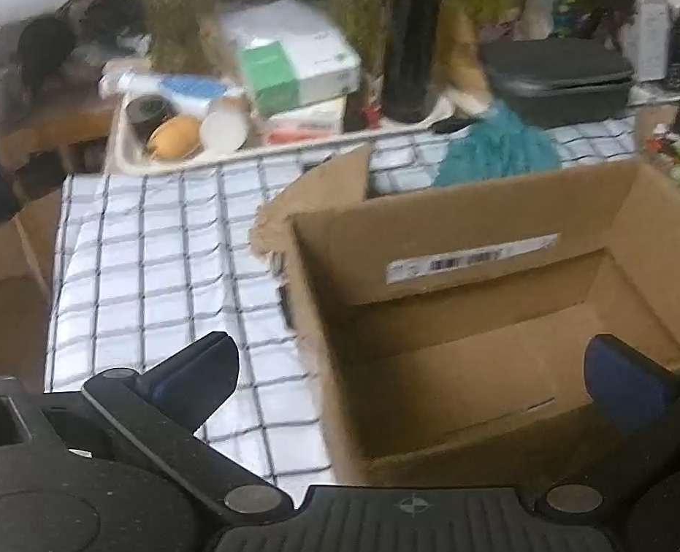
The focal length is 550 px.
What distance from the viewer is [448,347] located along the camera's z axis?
436 mm

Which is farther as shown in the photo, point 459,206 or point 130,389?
point 459,206

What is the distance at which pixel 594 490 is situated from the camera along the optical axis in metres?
0.062

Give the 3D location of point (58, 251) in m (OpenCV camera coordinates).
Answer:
(-0.299, -0.018, 0.519)

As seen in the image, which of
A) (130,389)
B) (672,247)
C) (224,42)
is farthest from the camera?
(224,42)

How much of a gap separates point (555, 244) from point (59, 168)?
0.944m

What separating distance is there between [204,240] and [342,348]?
20.4 cm

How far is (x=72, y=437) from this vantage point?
0.293 ft

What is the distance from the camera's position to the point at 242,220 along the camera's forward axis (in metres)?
0.551

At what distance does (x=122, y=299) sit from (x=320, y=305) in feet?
0.744

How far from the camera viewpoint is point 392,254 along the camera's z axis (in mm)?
342

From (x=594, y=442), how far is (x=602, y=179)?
7.44 inches

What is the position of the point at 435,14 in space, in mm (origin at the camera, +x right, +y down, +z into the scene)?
(105, -301, 565)

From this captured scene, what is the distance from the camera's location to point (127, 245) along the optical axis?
1.722 feet

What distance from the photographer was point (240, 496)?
6.6 centimetres

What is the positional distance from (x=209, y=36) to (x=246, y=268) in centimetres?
34.0

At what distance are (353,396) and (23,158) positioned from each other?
2.950ft

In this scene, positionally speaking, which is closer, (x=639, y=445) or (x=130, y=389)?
(x=639, y=445)

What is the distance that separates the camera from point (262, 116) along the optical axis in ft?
2.027

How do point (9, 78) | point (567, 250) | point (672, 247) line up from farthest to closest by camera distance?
point (9, 78), point (567, 250), point (672, 247)

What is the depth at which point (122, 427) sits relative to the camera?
83 millimetres

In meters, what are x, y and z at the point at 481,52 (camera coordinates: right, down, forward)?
(0.188, -0.300, 0.668)

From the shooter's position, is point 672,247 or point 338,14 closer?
point 672,247
